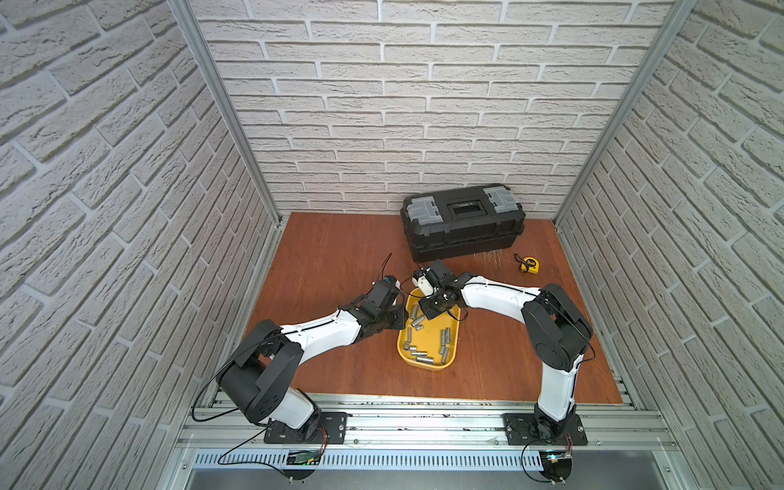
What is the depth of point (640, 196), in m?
0.841
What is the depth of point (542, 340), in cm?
51.5
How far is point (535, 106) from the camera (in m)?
0.911
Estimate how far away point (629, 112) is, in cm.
88.6
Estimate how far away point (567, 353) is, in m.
0.500
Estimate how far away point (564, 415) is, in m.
0.641
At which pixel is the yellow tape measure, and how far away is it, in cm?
(529, 264), 106.0 cm
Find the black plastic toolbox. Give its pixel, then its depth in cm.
(444, 226), 97.4 cm
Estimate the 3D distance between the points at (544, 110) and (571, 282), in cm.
58.4
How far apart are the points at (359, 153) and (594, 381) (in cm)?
101.7
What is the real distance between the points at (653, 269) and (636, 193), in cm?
22.4
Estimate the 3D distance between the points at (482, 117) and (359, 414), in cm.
94.7
